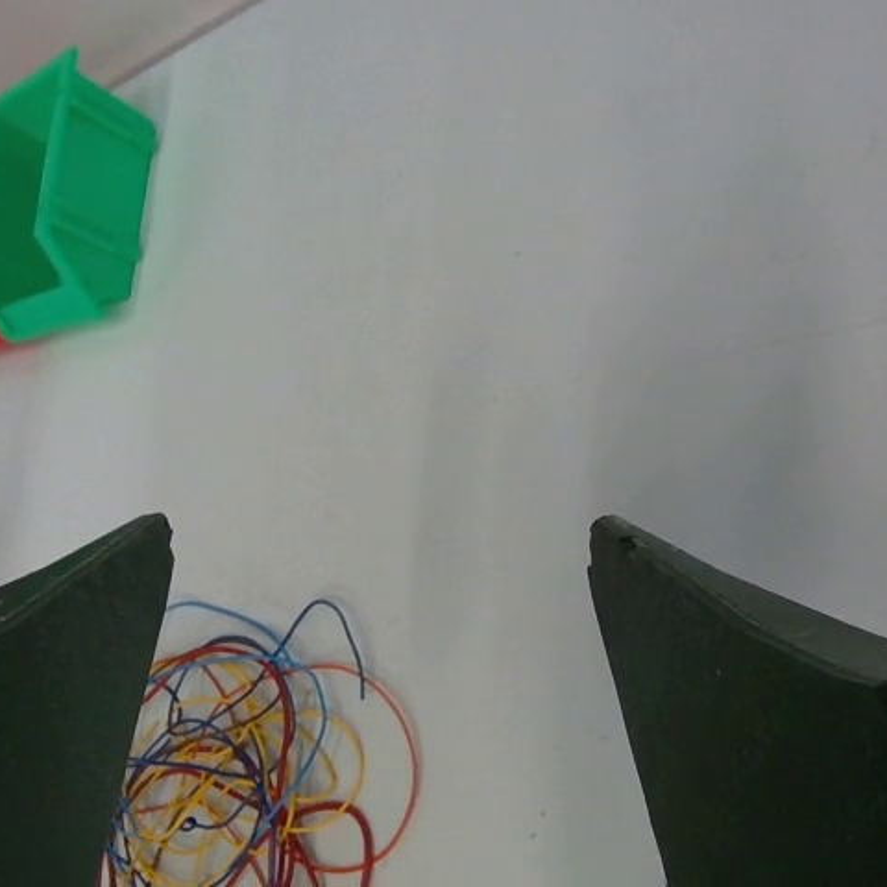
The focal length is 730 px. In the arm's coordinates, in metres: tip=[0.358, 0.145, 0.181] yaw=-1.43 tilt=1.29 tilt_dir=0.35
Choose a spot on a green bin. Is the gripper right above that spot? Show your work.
Green bin: at (48, 241)
Spot straight below the gripper: (637, 604)
Error right in the picture ≈ -0.316 m
Error up in the picture ≈ 0.246 m
Picture right, in the arm's axes = (cos(yaw), sin(yaw)) = (cos(-1.43), sin(-1.43)) = (0.140, -0.990)
Picture up, in the arm's axes = (-sin(yaw), cos(yaw)) = (0.990, 0.140)
Move = error right × picture right + error up × picture up = -0.316 × (0.140, -0.990) + 0.246 × (0.990, 0.140) = (0.199, 0.347) m
Target = tip + move = (0.358, 0.145) + (0.199, 0.347) = (0.557, 0.492) m
Length of the move = √(0.199² + 0.347²) = 0.400 m
Lined up (within 0.02 m)? 0.400 ≥ 0.02, so no
